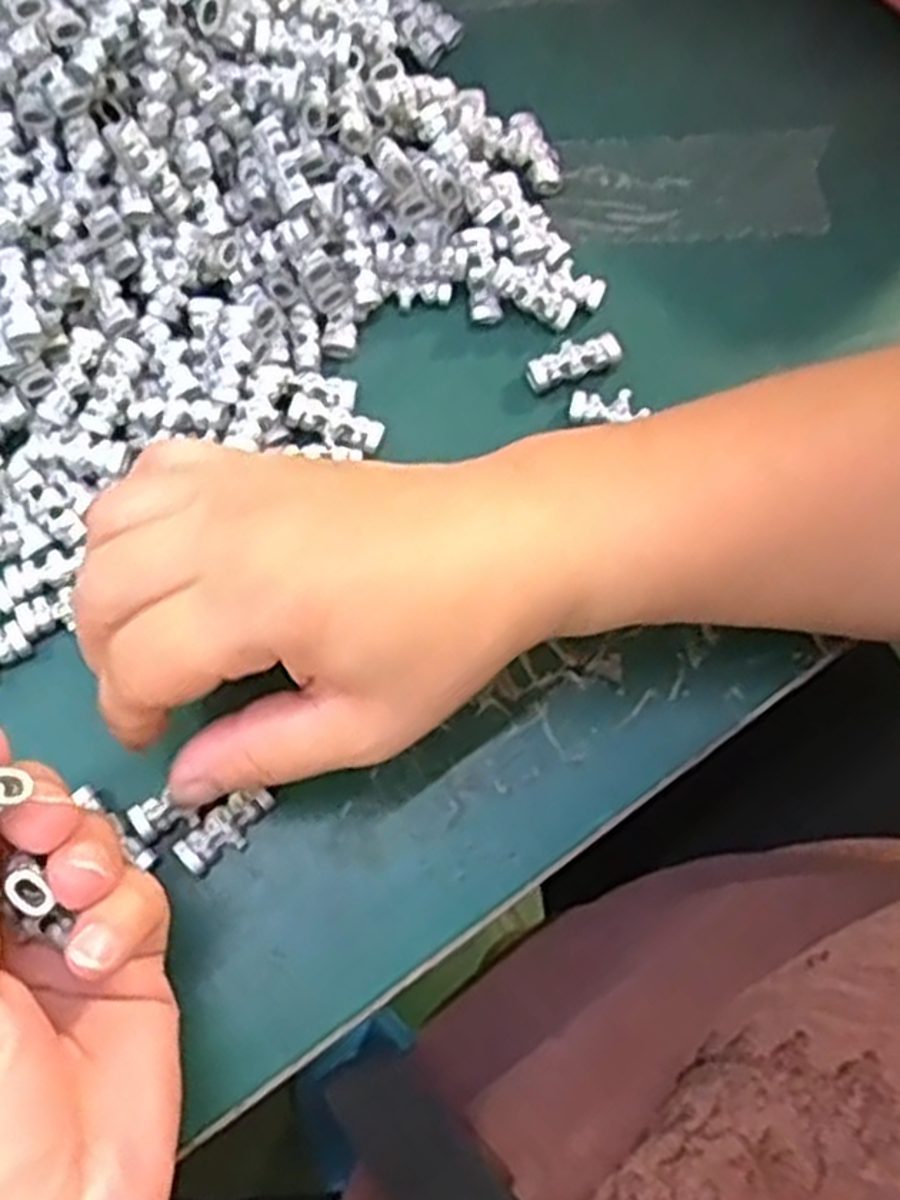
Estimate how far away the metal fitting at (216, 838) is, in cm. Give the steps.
Endpoints: (182, 865), (271, 793)
Physical size ≈ 3.2 cm
Size in the image = sqrt((271 - 182)^2 + (865 - 793)^2) = 114 px
Focal length ≈ 1090 px
Distance = focal length * physical size / size in the image = 1090 * 3.2 / 114 = 30.6 cm
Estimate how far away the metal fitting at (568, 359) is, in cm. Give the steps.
Endpoints: (525, 378), (620, 344)
Physical size ≈ 3.2 cm
Size in the image = sqrt((620 - 525)^2 + (378 - 344)^2) = 101 px
Distance = focal length * physical size / size in the image = 1090 * 3.2 / 101 = 34.5 cm
